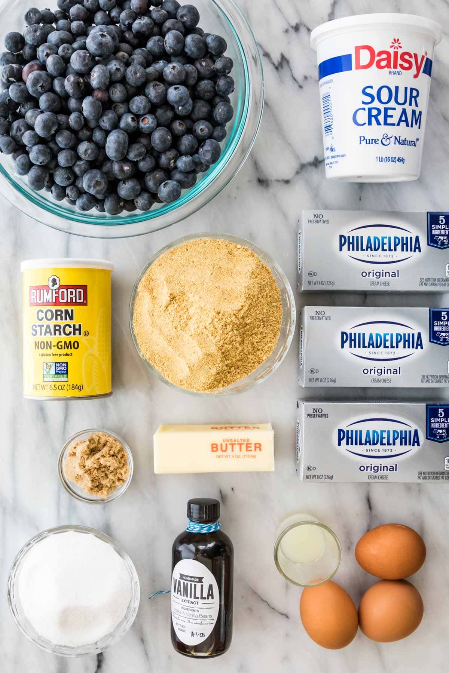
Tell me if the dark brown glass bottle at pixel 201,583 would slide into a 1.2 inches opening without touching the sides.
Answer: No
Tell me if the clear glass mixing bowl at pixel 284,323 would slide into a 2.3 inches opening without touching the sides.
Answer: No
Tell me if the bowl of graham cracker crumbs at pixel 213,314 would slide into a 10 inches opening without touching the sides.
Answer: Yes
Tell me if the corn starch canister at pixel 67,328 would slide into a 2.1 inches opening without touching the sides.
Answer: No
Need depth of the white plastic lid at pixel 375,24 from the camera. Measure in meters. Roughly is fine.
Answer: 0.53
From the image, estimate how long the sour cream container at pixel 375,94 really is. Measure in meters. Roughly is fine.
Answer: 0.13
